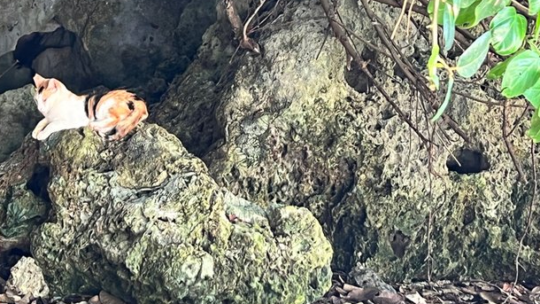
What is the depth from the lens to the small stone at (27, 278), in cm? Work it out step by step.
Edges: (27, 256), (27, 301)
Actual size across the view ~ 17.1 cm
Size in pixels = 301 - 256 = 45 px
Focal length ~ 720 px
Distance = focal length * actual size / size in pixels = 720 * 17.1 / 45 = 273.6 cm
